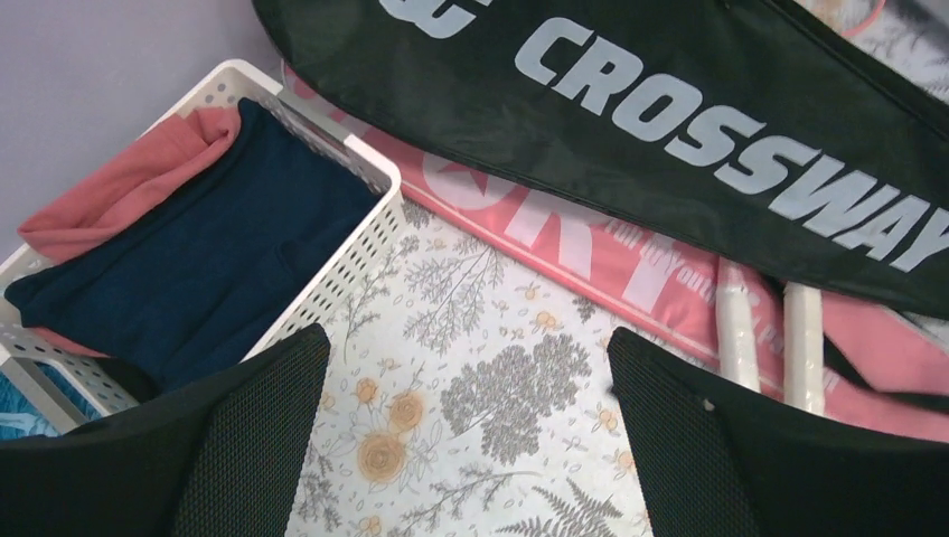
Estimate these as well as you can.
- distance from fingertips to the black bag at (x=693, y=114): 11.6 inches
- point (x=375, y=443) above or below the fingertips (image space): below
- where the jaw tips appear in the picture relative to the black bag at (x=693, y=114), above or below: below
